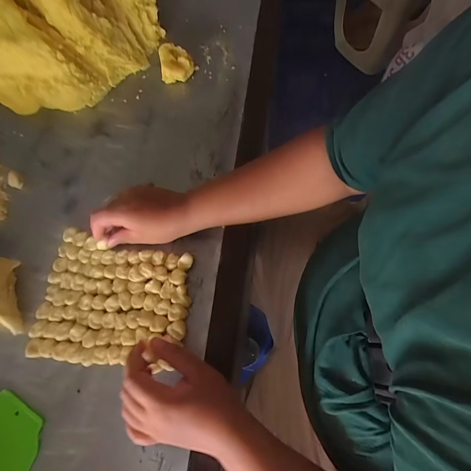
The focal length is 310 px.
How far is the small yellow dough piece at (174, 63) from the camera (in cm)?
54.2
